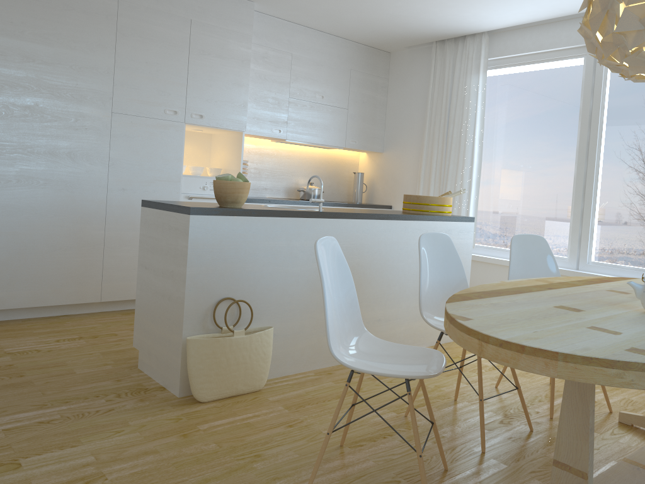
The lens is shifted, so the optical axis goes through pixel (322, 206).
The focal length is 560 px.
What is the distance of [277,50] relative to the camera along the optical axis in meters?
5.41

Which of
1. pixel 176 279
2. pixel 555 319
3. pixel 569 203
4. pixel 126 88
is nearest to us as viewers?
pixel 555 319

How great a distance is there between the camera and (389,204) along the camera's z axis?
636 cm

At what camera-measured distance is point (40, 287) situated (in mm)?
3994

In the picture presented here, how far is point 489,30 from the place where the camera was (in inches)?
210

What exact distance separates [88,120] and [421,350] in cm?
310

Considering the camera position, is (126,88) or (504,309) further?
(126,88)

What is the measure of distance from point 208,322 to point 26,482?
3.54ft

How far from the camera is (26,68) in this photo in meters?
3.83

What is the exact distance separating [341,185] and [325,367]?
3436 millimetres

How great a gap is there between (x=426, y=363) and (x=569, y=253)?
3.28 m

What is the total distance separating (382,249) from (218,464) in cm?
184

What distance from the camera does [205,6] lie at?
4668mm

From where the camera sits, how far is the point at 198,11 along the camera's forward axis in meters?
4.63

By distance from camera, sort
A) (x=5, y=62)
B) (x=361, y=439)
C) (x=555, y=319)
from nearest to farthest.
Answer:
1. (x=555, y=319)
2. (x=361, y=439)
3. (x=5, y=62)

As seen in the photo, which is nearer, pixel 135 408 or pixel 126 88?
pixel 135 408

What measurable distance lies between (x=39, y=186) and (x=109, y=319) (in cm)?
109

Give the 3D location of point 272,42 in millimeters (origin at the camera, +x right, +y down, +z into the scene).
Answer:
(-482, -1581, 5368)

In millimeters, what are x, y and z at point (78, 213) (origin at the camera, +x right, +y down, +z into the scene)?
(-1806, 48, 4126)

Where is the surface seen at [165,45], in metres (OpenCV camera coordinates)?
(-1.26, -1.29, 4.47)

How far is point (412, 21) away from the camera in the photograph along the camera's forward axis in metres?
5.20

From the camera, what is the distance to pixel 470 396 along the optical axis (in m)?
3.07

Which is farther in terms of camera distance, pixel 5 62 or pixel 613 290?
pixel 5 62
